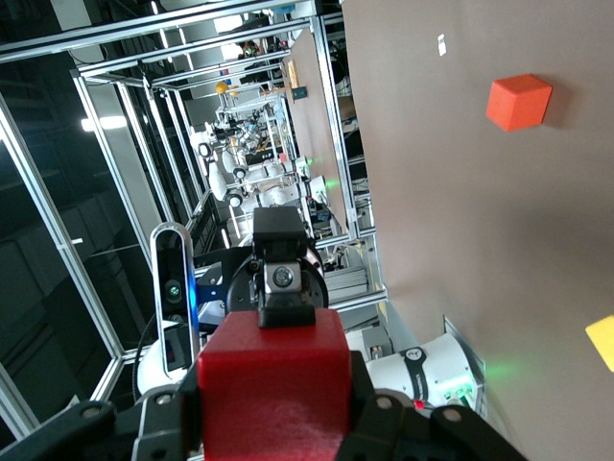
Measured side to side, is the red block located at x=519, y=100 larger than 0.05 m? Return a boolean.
True
